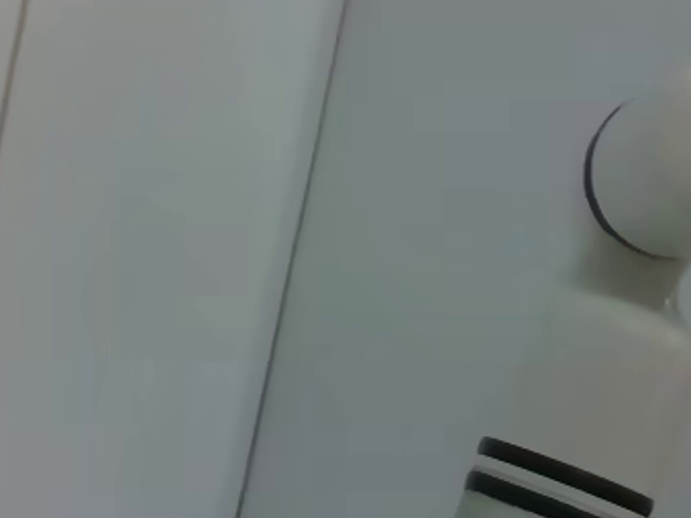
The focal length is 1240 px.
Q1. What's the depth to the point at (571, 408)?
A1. The camera sees the point at (571, 408) at a depth of 0.475 m.

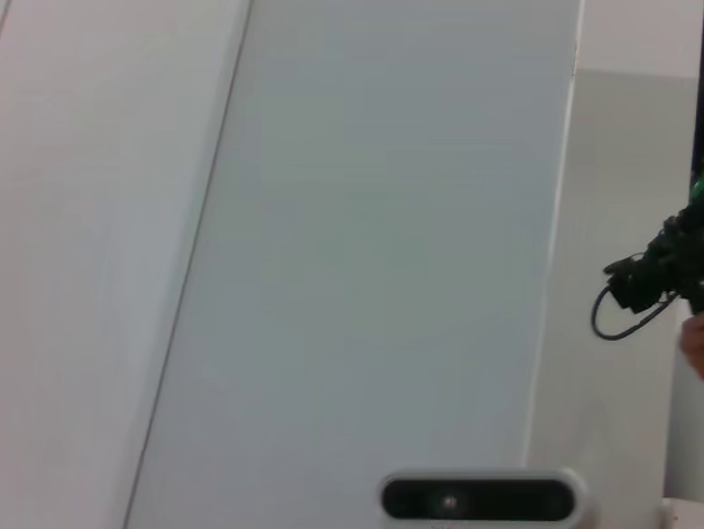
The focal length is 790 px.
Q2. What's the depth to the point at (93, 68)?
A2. The camera sees the point at (93, 68) at a depth of 0.643 m.

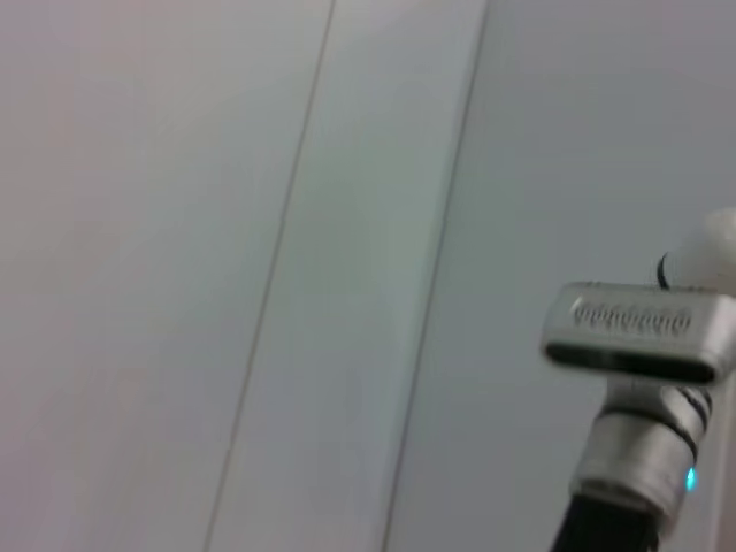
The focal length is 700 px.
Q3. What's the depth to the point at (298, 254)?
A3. The camera sees the point at (298, 254) at a depth of 0.689 m.

